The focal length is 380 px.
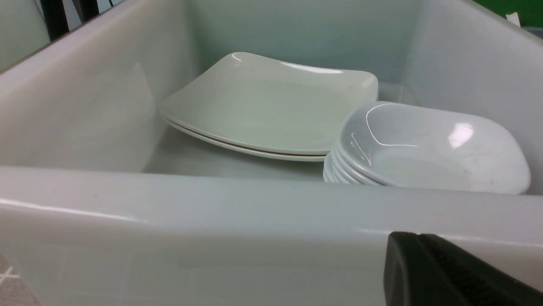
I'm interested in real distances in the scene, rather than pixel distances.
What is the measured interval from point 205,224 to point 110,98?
0.842 feet

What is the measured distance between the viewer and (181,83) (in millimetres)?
531

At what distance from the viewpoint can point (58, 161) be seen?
271 mm

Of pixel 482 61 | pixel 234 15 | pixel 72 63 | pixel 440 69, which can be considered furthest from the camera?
pixel 234 15

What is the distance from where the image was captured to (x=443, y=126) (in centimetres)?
30.3

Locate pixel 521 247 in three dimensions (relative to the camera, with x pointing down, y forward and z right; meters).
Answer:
(0.029, 0.122, 0.079)

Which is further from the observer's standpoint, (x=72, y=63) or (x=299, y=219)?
(x=72, y=63)

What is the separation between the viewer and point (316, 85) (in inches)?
21.17

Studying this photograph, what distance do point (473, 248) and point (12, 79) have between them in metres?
0.266

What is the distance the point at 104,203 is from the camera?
0.136 metres

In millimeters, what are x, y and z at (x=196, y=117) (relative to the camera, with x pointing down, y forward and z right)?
(-47, 441, -88)

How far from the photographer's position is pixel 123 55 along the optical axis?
1.203 ft

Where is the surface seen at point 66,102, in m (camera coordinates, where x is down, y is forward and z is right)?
(-0.040, 0.280, -0.149)

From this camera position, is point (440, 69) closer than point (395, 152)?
No

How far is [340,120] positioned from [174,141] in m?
0.199

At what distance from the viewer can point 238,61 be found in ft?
1.853

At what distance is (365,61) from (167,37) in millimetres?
295

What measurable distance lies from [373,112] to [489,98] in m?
0.150

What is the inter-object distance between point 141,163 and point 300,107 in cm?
20.9

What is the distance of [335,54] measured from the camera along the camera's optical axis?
0.587 m

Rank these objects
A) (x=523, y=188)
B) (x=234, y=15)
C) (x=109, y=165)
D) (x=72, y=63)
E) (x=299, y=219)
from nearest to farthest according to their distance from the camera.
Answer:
1. (x=299, y=219)
2. (x=523, y=188)
3. (x=72, y=63)
4. (x=109, y=165)
5. (x=234, y=15)

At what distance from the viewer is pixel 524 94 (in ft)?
1.061

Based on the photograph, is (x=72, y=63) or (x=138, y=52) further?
(x=138, y=52)
